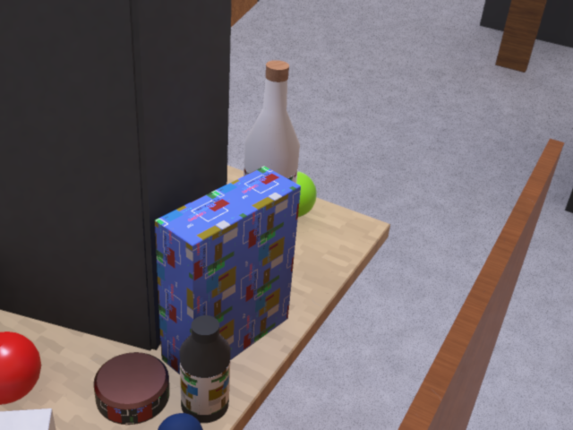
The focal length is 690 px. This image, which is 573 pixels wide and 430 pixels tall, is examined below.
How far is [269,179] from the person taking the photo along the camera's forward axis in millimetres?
824

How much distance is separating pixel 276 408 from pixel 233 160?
1111 mm

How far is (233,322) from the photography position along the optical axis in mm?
838

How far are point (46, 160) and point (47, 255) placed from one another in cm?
13.8

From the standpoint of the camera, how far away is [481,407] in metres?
1.655

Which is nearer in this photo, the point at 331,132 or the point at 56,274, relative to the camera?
the point at 56,274

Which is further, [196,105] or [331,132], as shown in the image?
[331,132]

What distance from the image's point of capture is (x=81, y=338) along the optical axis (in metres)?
0.888

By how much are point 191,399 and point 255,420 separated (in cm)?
84.4

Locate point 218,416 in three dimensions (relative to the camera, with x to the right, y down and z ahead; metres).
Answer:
(-0.078, 0.230, 0.795)

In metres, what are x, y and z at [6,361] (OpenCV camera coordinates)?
(-0.305, 0.160, 0.758)

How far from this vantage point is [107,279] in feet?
2.719

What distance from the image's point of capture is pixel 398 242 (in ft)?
7.118

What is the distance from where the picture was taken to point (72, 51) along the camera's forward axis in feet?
2.190

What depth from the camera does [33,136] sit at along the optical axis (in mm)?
740

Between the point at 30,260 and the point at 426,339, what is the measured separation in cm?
122.3

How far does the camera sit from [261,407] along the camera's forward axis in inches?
63.38

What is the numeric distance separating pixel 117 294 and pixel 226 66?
0.322 m

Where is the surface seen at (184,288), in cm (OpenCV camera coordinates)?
(-11.1, 8.1, 75.7)

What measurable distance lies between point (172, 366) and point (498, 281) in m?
0.405
